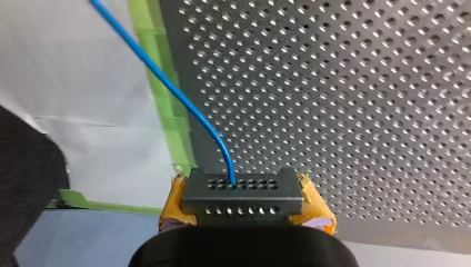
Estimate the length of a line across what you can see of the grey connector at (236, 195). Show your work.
True size ~ 4.1 cm
Opposite edges: (182, 195), (302, 195)
Apparent size = 302 - 182 = 120 px
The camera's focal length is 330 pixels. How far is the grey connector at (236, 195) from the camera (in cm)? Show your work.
Depth = focal length * true size / apparent size = 330 * 4.1 / 120 = 11.3 cm
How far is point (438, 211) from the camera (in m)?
0.452
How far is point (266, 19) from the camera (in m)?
0.348
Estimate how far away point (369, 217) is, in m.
0.494
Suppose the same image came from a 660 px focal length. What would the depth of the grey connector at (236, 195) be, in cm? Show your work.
Depth = focal length * true size / apparent size = 660 * 4.1 / 120 = 22.5 cm
